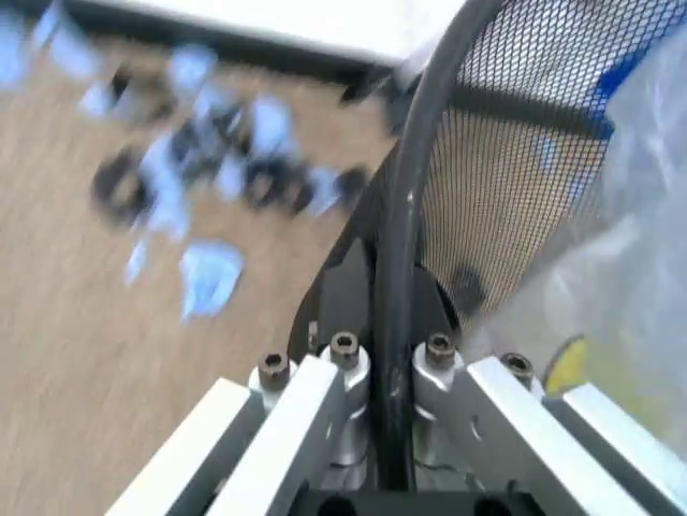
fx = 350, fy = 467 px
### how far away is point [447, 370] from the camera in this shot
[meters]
about 0.089 m

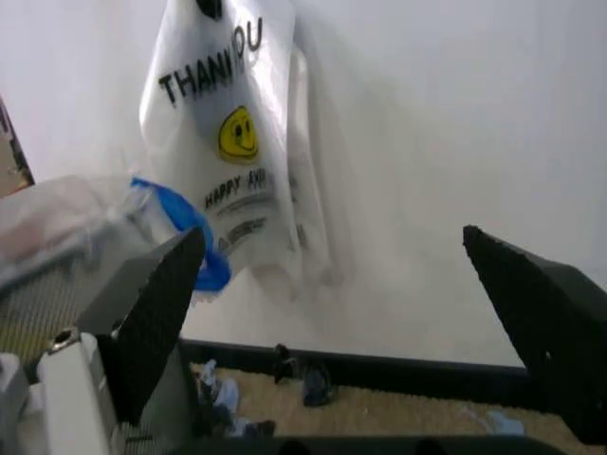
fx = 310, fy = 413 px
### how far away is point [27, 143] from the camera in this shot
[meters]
about 0.828 m

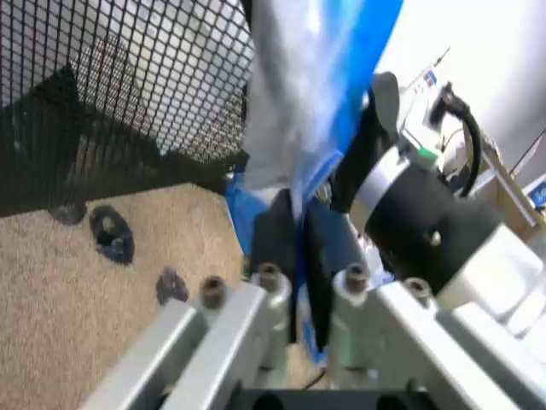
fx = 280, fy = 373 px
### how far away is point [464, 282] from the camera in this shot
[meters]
about 0.141 m

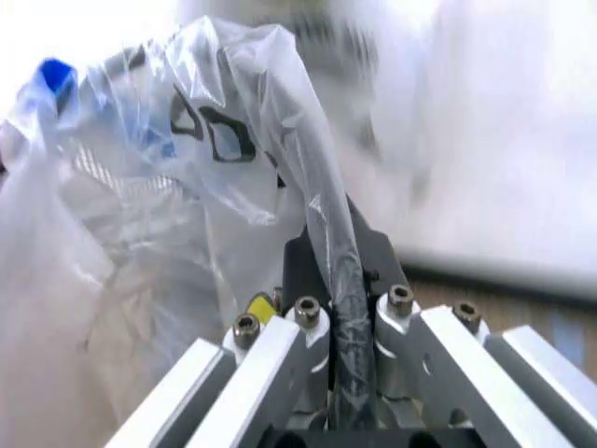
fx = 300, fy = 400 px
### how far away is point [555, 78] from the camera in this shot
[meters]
about 0.298 m

